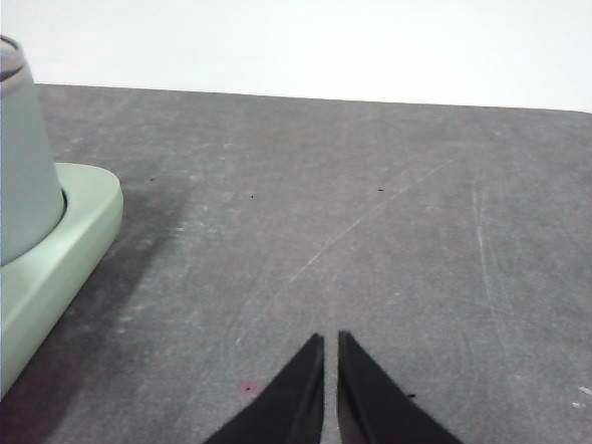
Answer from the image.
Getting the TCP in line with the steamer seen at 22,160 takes six inches to the left and one inch up.
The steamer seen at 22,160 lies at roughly nine inches from the camera.
